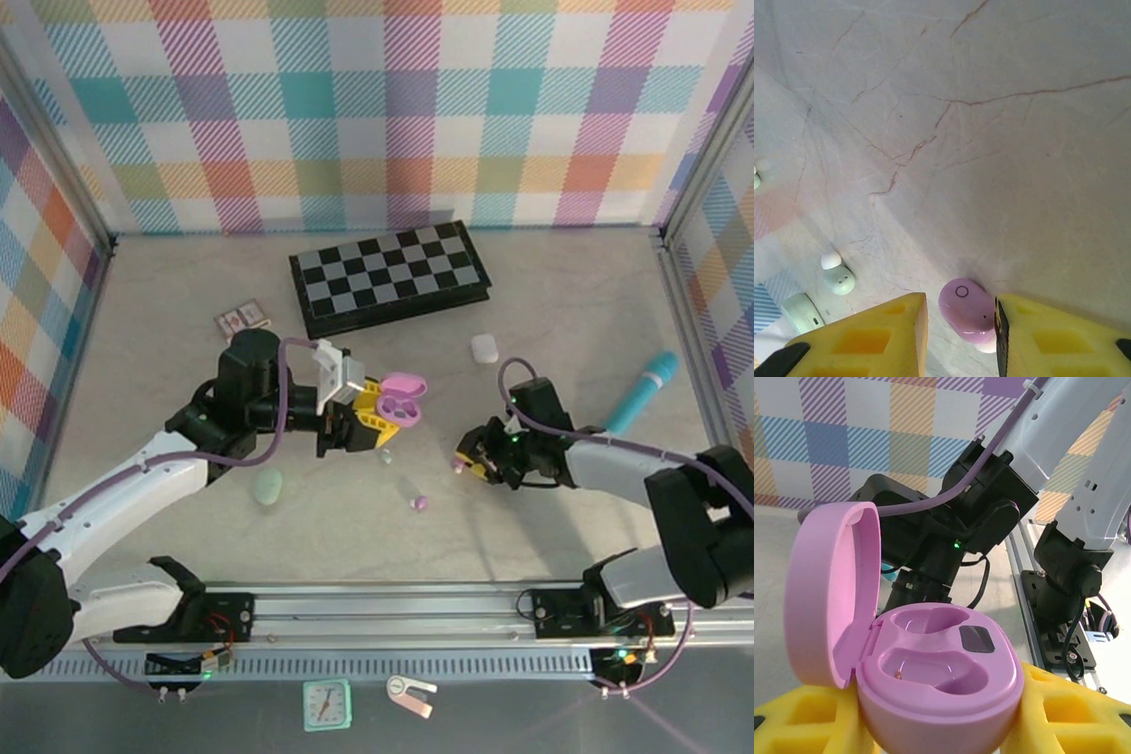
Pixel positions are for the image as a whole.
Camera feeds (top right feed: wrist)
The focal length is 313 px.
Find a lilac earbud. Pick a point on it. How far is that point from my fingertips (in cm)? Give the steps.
Where the fingertips would meet: pixel (960, 309), depth: about 9.3 cm
Lilac earbud: pixel (966, 309), depth: about 9.5 cm
Ahead = object depth - fingertip depth = 9.5 - 9.3 = 0.2 cm
Right of the fingertips: about 0.2 cm
Down from the fingertips: about 0.1 cm
Total distance = sqrt(ahead^2 + right^2 + down^2) = sqrt(0.2^2 + 0.2^2 + 0.1^2) = 0.3 cm
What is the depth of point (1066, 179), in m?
0.07
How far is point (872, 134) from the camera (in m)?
0.11
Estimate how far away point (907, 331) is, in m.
0.07
